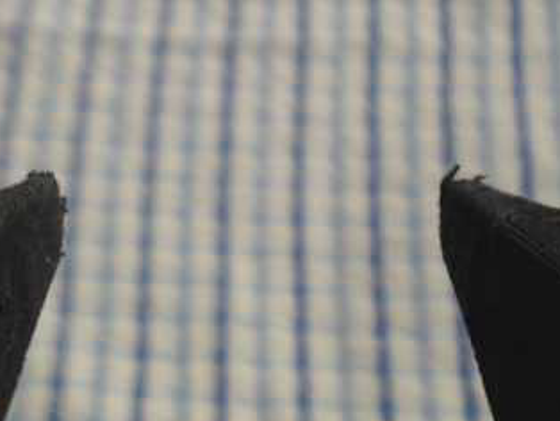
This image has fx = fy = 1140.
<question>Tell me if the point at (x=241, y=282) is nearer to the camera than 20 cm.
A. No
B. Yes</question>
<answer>A.</answer>
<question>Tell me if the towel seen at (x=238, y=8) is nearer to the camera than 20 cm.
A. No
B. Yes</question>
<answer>A.</answer>
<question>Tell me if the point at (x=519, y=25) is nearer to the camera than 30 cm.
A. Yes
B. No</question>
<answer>B.</answer>
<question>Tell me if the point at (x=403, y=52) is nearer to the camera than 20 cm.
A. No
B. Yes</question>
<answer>A.</answer>
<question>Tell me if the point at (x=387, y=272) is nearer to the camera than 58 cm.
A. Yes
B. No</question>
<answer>A.</answer>
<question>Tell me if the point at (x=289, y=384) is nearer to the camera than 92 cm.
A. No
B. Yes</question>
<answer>B.</answer>
